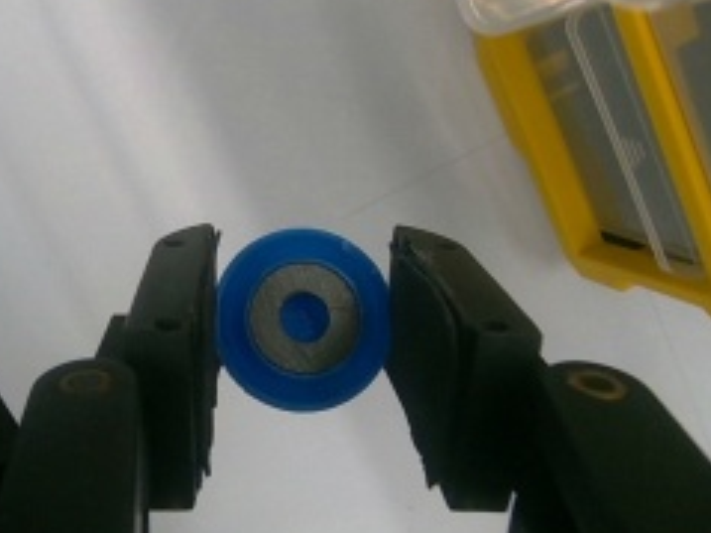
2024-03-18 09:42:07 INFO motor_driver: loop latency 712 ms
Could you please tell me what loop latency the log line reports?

712 ms

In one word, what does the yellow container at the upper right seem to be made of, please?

Plastic

Tell me how far into the scene the surface at (x=426, y=34) sits, measured from the camera.

Approximately 33.8 cm

The blue disc seen at (x=304, y=320) is how far from the camera?

Approximately 9.3 cm

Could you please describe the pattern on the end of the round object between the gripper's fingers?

Concentric rings

I need the actual distance from the blue disc seen at (x=304, y=320) to the surface at (x=313, y=58), not the on-screen one.

Approximately 26.2 cm

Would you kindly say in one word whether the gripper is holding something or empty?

Holding

